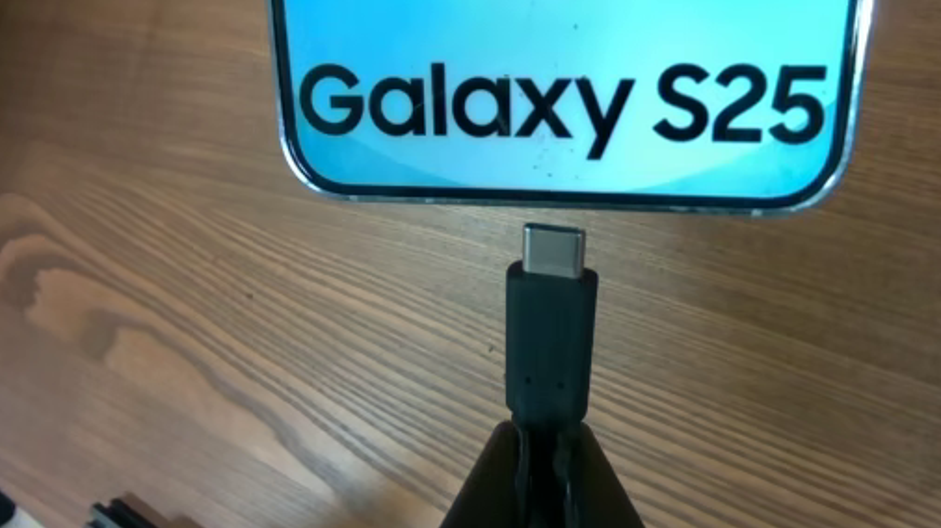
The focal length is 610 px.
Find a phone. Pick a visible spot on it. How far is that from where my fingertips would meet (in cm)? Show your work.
Where the fingertips would meet: pixel (543, 450), depth ~ 9.5 cm
Phone: pixel (553, 51), depth ~ 7.0 cm
Ahead = object depth - fingertip depth = 7.0 - 9.5 = -2.5 cm
Right of the fingertips ~ 0.1 cm
Down from the fingertips ~ -5.6 cm
Straight-line distance = sqrt(ahead**2 + right**2 + down**2) = sqrt((-2.5)**2 + 0.1**2 + (-5.6)**2) = 6.1 cm
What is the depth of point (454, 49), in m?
0.071
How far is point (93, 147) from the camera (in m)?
0.540
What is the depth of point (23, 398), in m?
0.523
